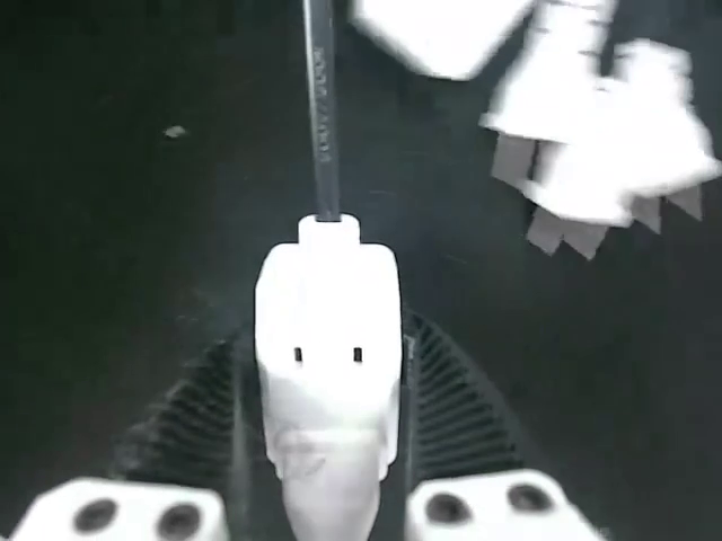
### What's the depth to the plug at (326, 292)?
Roughly 0.109m.

### In three-dimensional space, how far apart are the plug at (326, 292) and pixel (158, 486)?
Roughly 0.048m.

### How far does pixel (123, 321) sit from pixel (222, 351)?
Roughly 0.073m.

### For this photo, is pixel (158, 486) or pixel (222, 351) closer to the camera?
Pixel (158, 486).

### Give me the depth of pixel (502, 264).
Roughly 0.169m.

### quick q: pixel (709, 418) farther from cam than pixel (139, 174)? (yes/no)
Yes.

### How distant is pixel (139, 174) from pixel (502, 264)?
Roughly 0.118m.

